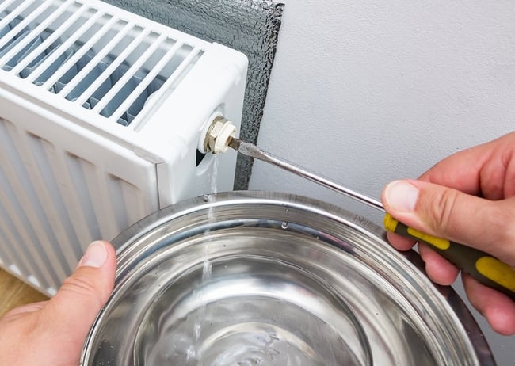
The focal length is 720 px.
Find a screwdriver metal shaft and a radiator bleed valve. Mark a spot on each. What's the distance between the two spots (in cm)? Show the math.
Screwdriver metal shaft: at (300, 172), depth ~ 41.8 cm
Radiator bleed valve: at (219, 135), depth ~ 41.4 cm
Gap across the image ~ 5.2 cm
Depth gap = 41.8 - 41.4 = 0.4 cm
Total distance = sqrt(gap across the image**2 + depth gap**2) = sqrt(5.2**2 + 0.4**2) = 5.2 cm
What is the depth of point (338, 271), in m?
0.432
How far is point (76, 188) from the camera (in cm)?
45.2
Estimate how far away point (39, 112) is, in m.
0.405
